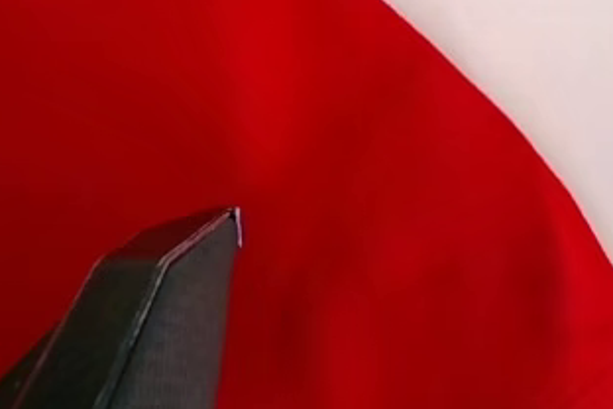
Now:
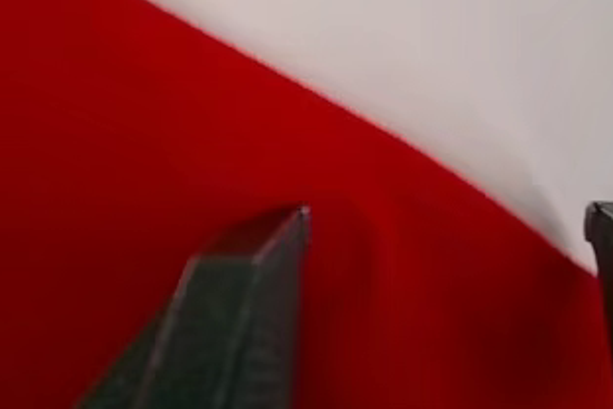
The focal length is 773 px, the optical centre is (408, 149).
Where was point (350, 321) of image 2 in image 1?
[432, 238]
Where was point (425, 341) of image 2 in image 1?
[482, 270]
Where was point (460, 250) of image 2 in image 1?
[526, 217]
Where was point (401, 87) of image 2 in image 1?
[512, 94]
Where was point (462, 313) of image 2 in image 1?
[515, 261]
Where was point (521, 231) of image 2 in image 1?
[575, 219]
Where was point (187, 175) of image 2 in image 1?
[346, 100]
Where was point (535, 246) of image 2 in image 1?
[582, 233]
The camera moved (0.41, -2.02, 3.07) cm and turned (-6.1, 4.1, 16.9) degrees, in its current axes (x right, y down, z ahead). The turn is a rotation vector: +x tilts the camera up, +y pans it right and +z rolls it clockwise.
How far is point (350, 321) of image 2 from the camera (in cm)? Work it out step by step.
Same point in image 1: (432, 238)
Lens distortion: small
Corrected for the turn = (432, 238) rotated by (6.1, -4.1, -16.9) degrees = (390, 154)
Parallax in y = 154 - 321 = -167 px
Pixels from centre = 154 - 149 = 5 px
Depth = (focal length * move down - pixels from centre * move ahead) / parallax = (773 * (-2.02) - 5 * 3.07) / (-167) = (-1561.46 - 15.35) / (-167) = -1576.81 / (-167) = 9.4 cm
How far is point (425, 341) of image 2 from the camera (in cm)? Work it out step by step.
Same point in image 1: (482, 270)
Lens distortion: small
Corrected for the turn = (482, 270) rotated by (6.1, -4.1, -16.9) degrees = (446, 169)
Parallax in y = 169 - 341 = -172 px
Pixels from centre = 169 - 149 = 20 px
Depth = (focal length * move down - pixels from centre * move ahead) / parallax = (773 * (-2.02) - 20 * 3.07) / (-172) = (-1561.46 - 61.4) / (-172) = -1622.86 / (-172) = 9.4 cm
